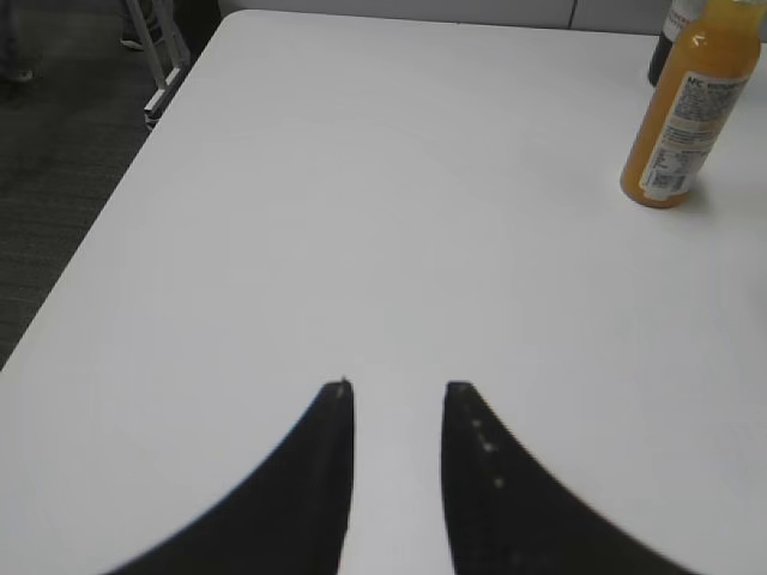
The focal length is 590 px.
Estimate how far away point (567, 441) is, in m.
0.360
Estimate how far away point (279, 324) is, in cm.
42.5
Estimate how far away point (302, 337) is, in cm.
41.7
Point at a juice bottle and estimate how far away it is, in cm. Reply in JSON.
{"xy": [689, 108], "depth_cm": 41.3}
